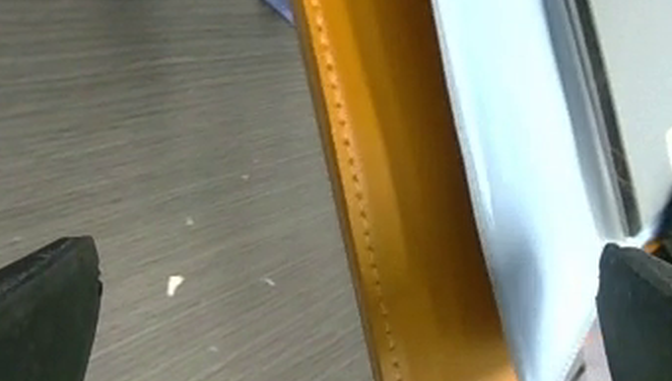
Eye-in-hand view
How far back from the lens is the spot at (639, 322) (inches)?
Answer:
4.9in
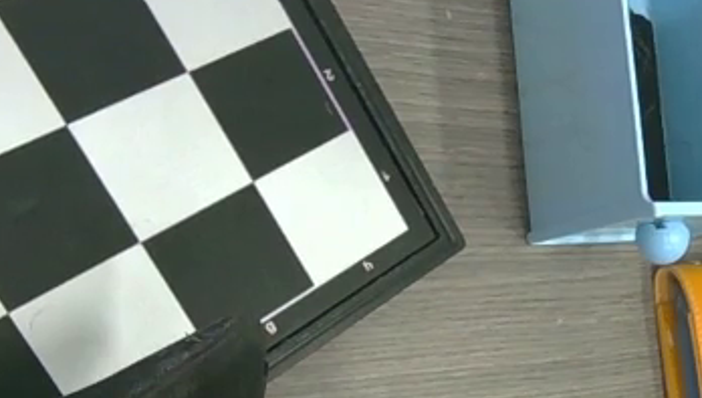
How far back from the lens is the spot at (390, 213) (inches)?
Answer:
10.9in
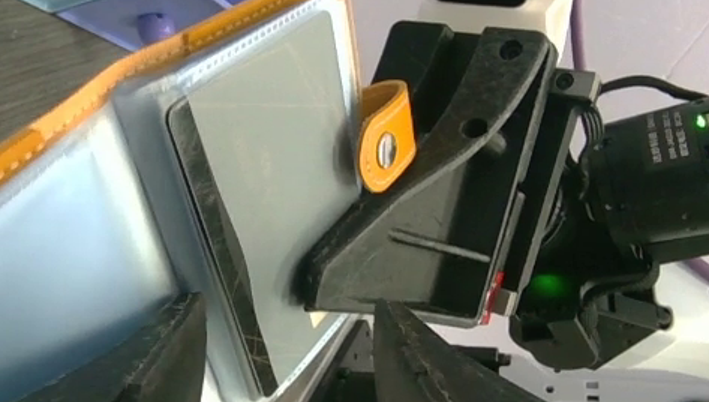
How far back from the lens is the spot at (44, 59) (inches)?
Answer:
12.0in
